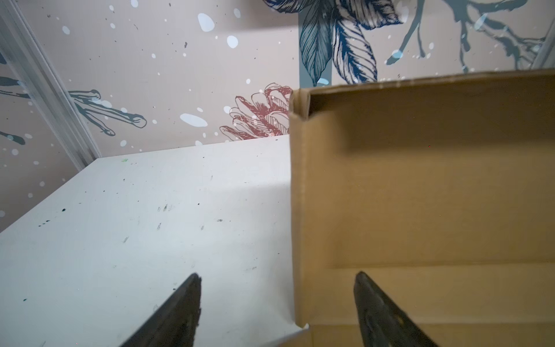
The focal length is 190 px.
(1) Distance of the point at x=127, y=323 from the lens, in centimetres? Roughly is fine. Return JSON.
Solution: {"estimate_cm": 17}
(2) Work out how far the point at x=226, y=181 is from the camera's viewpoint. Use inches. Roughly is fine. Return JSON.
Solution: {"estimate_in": 14}
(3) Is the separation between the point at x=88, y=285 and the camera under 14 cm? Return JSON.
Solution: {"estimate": false}
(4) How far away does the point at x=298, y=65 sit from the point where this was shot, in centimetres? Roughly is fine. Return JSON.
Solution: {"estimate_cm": 48}
